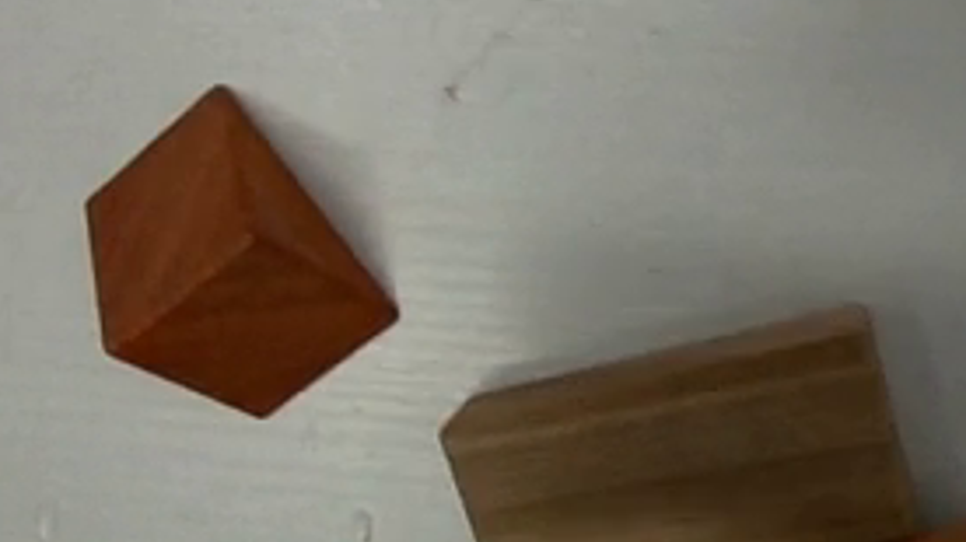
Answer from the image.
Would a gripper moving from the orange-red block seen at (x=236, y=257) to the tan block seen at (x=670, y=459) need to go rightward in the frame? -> yes
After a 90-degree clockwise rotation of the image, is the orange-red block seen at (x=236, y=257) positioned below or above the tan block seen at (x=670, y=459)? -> above
